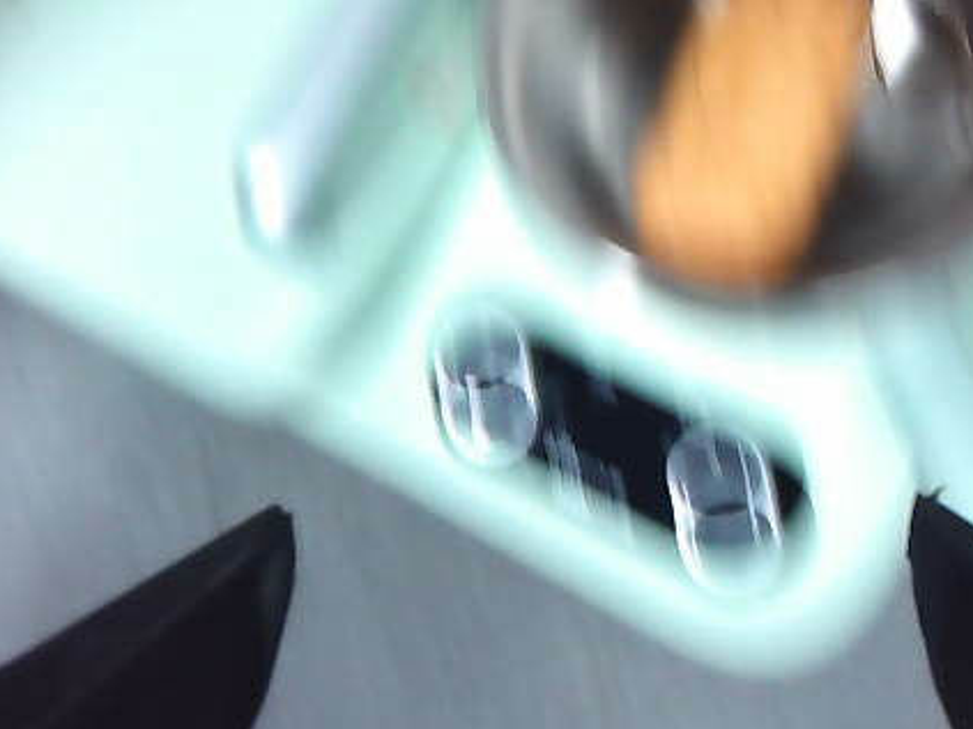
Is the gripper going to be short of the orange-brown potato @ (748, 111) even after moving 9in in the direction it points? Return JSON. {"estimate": false}
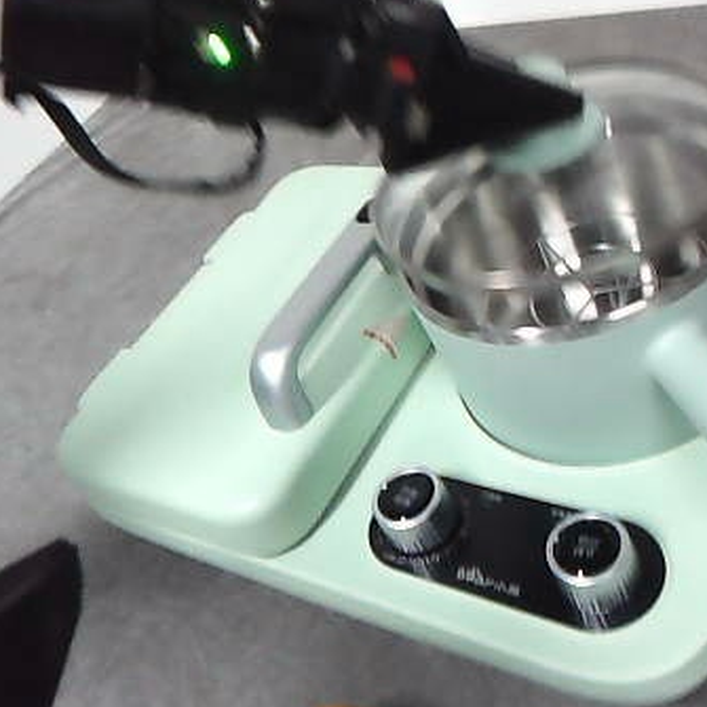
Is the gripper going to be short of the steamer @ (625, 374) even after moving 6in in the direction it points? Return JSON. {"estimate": true}
